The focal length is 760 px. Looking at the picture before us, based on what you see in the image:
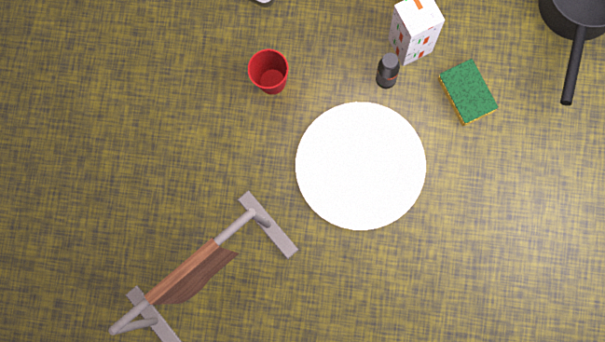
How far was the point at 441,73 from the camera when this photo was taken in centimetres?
154.3

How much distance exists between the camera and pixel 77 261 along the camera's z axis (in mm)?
1565

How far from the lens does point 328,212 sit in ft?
5.051

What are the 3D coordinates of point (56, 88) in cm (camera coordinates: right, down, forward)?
(-53.2, -17.9, 162.0)

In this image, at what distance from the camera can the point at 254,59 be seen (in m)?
1.509

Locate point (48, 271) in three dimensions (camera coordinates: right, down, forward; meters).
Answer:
(-0.528, 0.210, 1.565)

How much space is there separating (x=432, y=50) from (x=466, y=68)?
0.276 feet

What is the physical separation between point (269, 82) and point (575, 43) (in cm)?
61.1

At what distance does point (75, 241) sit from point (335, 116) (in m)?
0.600

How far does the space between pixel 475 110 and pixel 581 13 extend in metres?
0.311

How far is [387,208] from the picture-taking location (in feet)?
5.042

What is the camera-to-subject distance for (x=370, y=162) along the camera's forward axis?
5.114ft

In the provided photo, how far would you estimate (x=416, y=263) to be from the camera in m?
1.530

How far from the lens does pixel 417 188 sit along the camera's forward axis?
1536 mm
